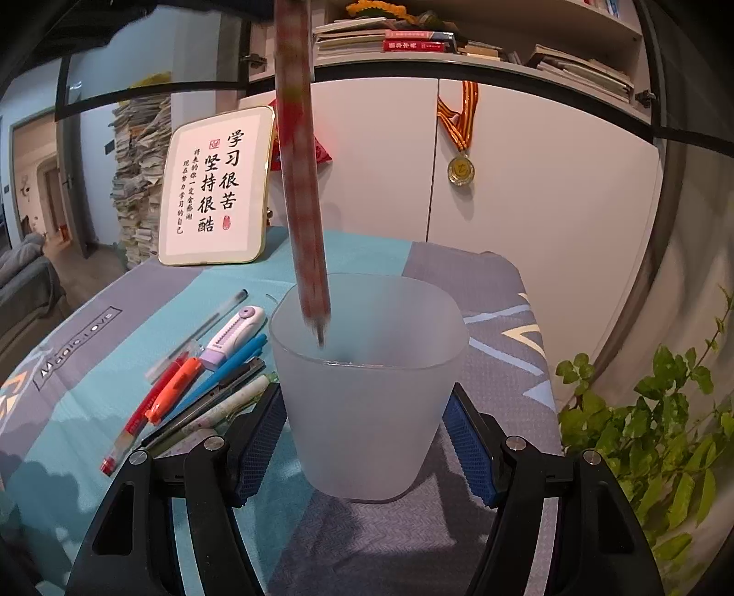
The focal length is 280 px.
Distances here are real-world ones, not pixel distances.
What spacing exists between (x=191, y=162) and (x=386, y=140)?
384 mm

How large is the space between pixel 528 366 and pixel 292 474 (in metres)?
0.198

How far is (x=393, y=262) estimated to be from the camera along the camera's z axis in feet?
1.198

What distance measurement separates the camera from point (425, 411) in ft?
0.305

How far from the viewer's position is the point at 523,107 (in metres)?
0.373

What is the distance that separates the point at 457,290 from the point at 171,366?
298 millimetres

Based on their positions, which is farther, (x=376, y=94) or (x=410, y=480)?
(x=376, y=94)

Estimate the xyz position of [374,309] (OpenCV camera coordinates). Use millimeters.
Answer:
(4, -2, 129)

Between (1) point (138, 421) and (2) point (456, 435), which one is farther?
(1) point (138, 421)

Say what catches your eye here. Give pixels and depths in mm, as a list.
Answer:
- medal (460, 170): 481 mm
- frosted cup (372, 390): 83 mm

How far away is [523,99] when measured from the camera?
0.363m

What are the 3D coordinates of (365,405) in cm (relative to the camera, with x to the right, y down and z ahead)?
(0.0, 2.9, 8.6)

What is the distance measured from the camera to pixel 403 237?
623 mm

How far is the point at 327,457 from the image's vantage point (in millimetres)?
106

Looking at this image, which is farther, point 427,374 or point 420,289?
point 420,289

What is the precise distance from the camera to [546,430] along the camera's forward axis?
158 mm

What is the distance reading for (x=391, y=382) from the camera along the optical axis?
0.269 feet

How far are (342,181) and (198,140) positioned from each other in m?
0.344
